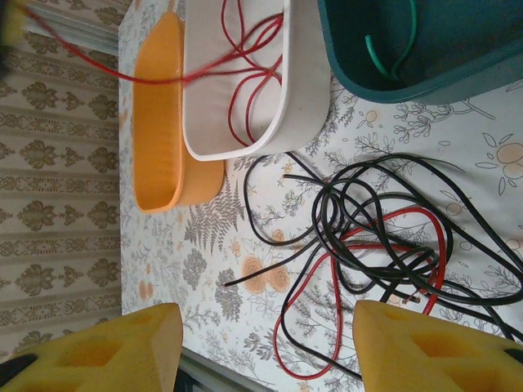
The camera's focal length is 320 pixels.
- If this photo were cropped to just its right half, would most of the orange tray seen at (158,188) survive the crop?
- no
- Which side of the image has the orange tray seen at (158,188) in it, left or right?
- left
- Laying a cloth over one half of the frame, right or left, which half leaves the part of the teal bin seen at (466,55) uncovered?
- left
- The teal bin seen at (466,55) would fall on which page of a book spread, left or right, if the image is printed mirrored?
- left
